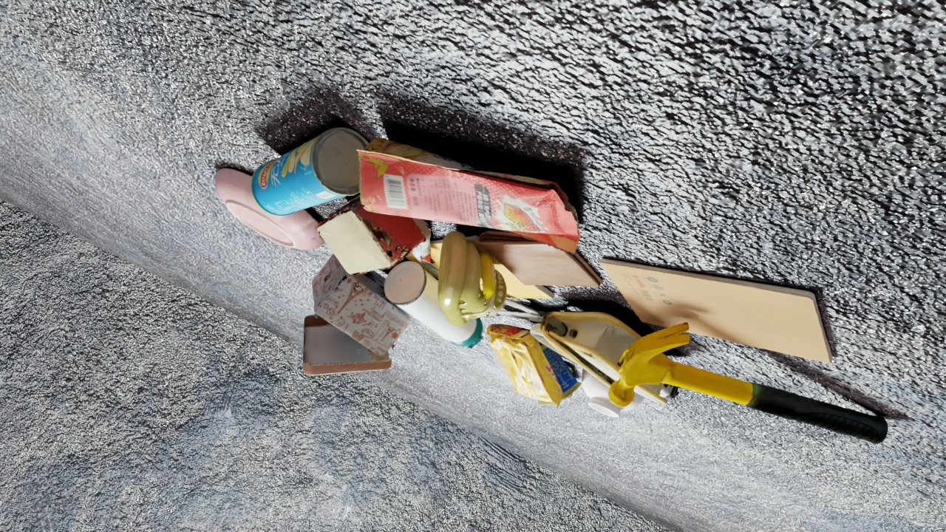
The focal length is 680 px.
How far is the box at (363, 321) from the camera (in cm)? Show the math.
Edges: (333, 256), (333, 373)
Actual size across the line of sight ~ 18.5 cm
Size in the image = 373 - 256 = 117 px
Depth = focal length * actual size / size in the image = 680 * 18.5 / 117 = 107.5 cm
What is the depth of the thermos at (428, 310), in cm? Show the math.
Edges: (391, 270), (475, 345)
Actual size across the line of sight ~ 17.4 cm
Size in the image = sqrt((475 - 391)**2 + (345 - 270)**2) = 113 px
Depth = focal length * actual size / size in the image = 680 * 17.4 / 113 = 104.7 cm
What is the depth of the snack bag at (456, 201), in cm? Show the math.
Edges: (360, 171), (577, 215)
Actual size across the line of sight ~ 21.0 cm
Size in the image = sqrt((577 - 360)**2 + (215 - 171)**2) = 221 px
Depth = focal length * actual size / size in the image = 680 * 21.0 / 221 = 64.6 cm
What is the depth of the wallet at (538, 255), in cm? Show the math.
Edges: (478, 243), (602, 281)
Actual size across the line of sight ~ 14.6 cm
Size in the image = sqrt((602 - 478)**2 + (281 - 243)**2) = 130 px
Depth = focal length * actual size / size in the image = 680 * 14.6 / 130 = 76.4 cm
